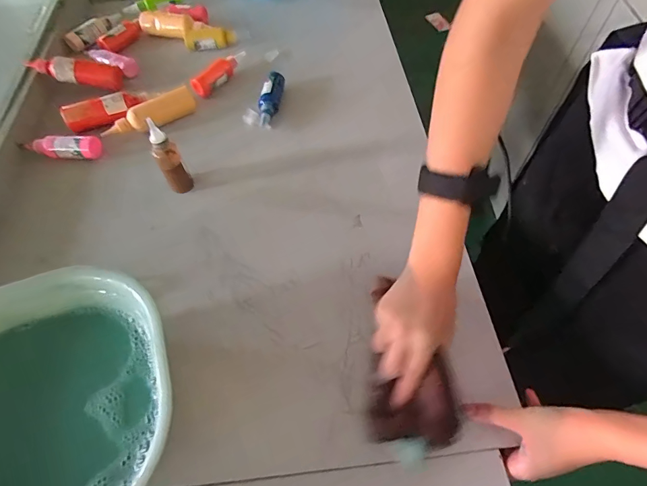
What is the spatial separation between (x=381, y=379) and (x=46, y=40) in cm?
78.8

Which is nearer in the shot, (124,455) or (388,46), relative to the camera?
(124,455)

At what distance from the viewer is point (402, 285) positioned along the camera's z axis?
0.37 meters

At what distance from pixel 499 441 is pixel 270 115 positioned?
507mm

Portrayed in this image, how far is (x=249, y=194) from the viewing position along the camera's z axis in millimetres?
536

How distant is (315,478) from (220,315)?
7.45 inches

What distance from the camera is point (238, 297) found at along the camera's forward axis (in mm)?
449

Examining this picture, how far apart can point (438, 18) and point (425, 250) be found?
77.67 inches

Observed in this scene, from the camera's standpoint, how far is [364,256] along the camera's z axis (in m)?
0.47

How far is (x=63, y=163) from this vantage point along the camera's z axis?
55.9cm

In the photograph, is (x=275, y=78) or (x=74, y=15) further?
(x=74, y=15)

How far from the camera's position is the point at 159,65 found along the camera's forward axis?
68.7cm

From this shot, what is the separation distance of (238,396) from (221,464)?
61mm

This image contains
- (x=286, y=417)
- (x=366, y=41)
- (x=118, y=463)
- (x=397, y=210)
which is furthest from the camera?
(x=366, y=41)

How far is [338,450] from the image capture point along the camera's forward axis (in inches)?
14.47

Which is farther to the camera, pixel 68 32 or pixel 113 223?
pixel 68 32

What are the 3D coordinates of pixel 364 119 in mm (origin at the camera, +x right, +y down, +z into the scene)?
(64, -190, 602)

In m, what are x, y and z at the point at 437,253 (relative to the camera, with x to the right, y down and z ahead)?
(0.102, 0.009, 0.351)

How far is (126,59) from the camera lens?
65.4 cm

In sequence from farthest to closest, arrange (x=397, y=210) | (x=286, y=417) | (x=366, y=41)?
(x=366, y=41) → (x=397, y=210) → (x=286, y=417)

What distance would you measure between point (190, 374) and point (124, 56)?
22.02 inches

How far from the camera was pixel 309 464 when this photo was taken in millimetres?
364

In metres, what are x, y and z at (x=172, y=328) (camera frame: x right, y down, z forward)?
(-0.163, 0.092, 0.421)
